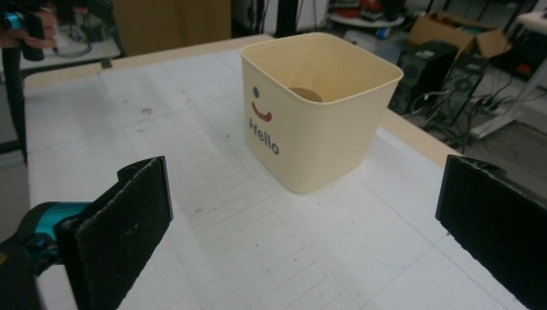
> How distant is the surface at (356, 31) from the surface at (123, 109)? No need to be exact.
roughly 200 cm
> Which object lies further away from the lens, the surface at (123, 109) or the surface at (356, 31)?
the surface at (356, 31)
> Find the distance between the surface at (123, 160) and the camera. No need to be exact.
roughly 39 cm
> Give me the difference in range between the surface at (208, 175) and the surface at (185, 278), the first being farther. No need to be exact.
roughly 10 cm
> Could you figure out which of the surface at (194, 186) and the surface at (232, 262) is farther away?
the surface at (194, 186)
